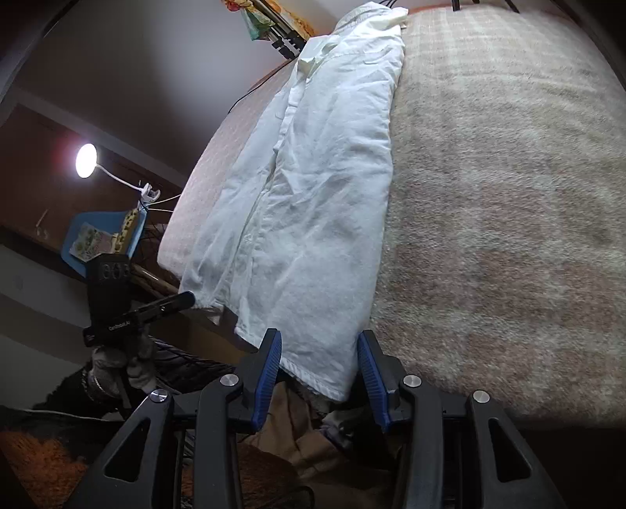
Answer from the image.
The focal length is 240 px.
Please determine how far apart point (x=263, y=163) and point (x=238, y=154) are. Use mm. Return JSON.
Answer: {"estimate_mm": 134}
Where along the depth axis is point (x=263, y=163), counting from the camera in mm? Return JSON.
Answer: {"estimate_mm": 227}
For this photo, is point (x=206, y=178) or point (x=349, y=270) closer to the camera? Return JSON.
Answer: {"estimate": "point (x=349, y=270)"}
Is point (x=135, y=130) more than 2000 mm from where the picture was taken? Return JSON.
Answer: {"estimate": false}
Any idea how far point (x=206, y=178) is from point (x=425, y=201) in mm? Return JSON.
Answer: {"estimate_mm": 414}
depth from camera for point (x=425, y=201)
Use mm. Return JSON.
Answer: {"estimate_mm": 112}
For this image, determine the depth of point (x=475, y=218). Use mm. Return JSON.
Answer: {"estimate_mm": 93}
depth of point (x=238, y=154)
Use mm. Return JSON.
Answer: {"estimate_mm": 326}
